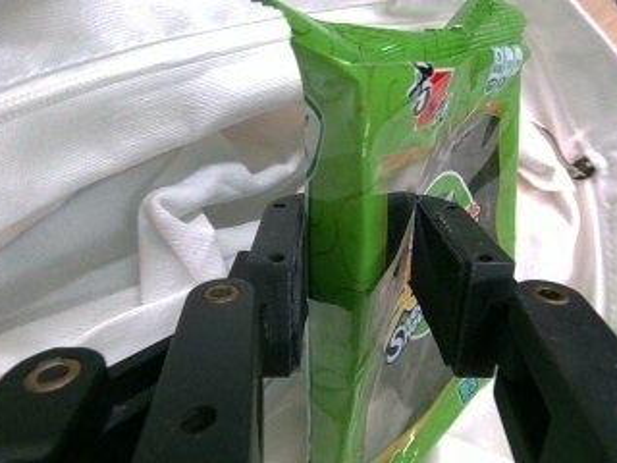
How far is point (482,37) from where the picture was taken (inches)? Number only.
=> 4.4
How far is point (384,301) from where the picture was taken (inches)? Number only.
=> 3.9
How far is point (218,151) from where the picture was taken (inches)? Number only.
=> 6.3
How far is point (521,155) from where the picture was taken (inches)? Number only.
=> 6.5
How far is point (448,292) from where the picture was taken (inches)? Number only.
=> 3.3
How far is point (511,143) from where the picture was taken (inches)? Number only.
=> 6.0
